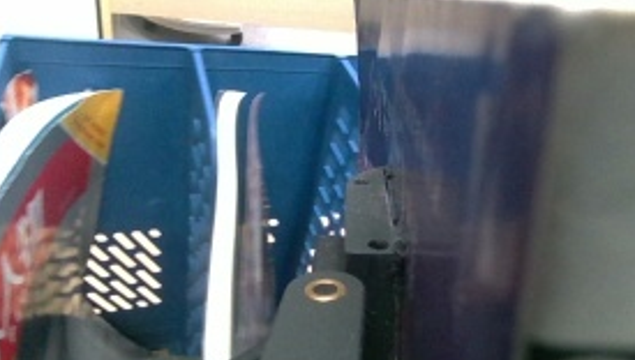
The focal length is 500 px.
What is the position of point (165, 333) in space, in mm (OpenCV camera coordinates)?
(-122, 124, 414)

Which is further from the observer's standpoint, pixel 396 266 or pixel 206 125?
pixel 206 125

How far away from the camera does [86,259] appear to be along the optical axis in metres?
0.331

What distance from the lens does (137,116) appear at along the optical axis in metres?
0.282

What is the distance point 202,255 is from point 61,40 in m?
0.125

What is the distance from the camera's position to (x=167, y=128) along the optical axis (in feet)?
0.960

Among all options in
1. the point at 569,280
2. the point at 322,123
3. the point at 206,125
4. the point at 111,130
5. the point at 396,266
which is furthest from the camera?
the point at 322,123

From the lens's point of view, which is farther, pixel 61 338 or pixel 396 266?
pixel 61 338

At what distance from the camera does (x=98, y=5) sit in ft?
4.514

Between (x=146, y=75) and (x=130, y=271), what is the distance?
0.158 meters

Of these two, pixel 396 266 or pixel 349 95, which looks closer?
pixel 396 266

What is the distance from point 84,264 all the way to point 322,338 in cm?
30.6

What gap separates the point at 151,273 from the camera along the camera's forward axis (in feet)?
1.220

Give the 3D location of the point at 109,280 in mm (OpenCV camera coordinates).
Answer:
(-145, 71, 363)

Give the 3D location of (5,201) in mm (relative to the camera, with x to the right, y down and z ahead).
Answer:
(-110, 8, 187)

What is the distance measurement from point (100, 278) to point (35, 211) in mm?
151

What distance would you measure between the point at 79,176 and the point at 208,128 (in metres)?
0.095

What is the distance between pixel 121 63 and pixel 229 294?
0.150 metres

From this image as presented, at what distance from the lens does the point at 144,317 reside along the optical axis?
15.65 inches

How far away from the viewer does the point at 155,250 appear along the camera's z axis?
35.7cm

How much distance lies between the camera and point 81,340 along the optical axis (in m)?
0.336

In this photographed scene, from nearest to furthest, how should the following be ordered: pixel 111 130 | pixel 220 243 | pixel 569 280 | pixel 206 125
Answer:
pixel 569 280, pixel 220 243, pixel 206 125, pixel 111 130

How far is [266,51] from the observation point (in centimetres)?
28.2
